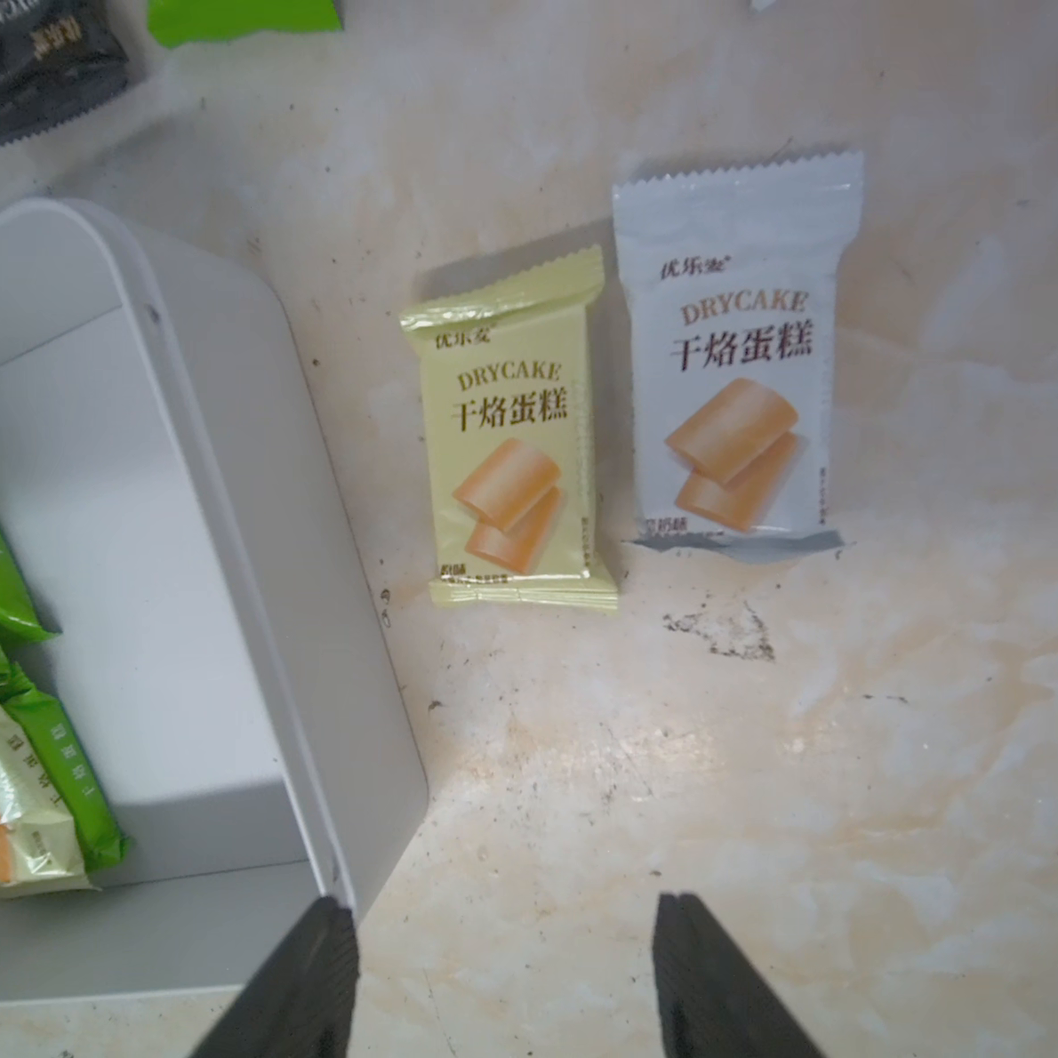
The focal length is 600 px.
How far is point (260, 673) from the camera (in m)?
0.139
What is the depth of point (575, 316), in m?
0.148
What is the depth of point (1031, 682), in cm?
15.0
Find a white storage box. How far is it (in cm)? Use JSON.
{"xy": [101, 349], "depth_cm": 19.2}
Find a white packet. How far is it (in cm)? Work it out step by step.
Location: (730, 242)
Edge pixels: (633, 369), (833, 353)
Apparent span = √((833 - 633)² + (369 - 353)²) = 201 px
Physical span ≈ 4.4 cm
Distance from the camera = focal length · physical span / apparent span = 600 · 4.4 / 201 = 13.1 cm
